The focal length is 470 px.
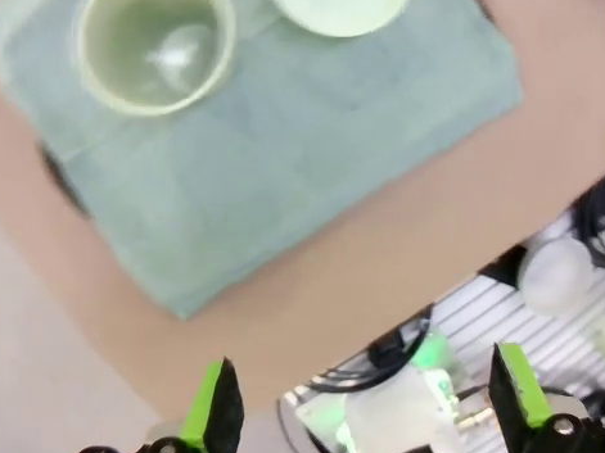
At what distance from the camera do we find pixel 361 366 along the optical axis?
607 millimetres

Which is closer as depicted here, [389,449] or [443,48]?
[443,48]

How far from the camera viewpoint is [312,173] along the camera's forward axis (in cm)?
40.4

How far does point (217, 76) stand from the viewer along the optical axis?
9.32 inches

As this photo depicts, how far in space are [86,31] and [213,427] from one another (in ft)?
0.722

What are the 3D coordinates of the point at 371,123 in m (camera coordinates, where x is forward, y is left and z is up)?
(0.397, -0.060, 0.089)

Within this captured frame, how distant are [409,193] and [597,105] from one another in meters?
0.238

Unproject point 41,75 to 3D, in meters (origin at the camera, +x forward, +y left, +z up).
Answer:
(0.356, 0.233, 0.131)

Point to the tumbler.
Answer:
(154,34)

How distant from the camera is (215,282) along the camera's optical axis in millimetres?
425

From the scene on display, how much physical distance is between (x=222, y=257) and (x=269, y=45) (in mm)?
189

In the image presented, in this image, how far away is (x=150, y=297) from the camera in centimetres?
41.8

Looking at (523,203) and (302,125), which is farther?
(523,203)

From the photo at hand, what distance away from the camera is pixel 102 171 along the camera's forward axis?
39.3cm

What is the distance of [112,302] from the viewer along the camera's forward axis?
439 mm

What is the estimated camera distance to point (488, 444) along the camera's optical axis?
2.325 feet

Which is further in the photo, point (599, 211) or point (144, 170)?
point (599, 211)

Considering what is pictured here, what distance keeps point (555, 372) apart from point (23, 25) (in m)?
0.868
